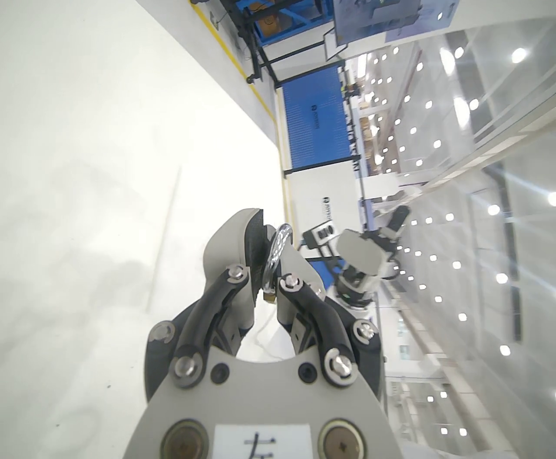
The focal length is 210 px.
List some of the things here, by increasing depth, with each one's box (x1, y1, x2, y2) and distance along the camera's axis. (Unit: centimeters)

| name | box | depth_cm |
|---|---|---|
| blue metal rack | [236, 0, 333, 46] | 227.1 |
| white partition panel | [288, 161, 361, 257] | 316.8 |
| blue partition panel | [283, 67, 350, 168] | 318.5 |

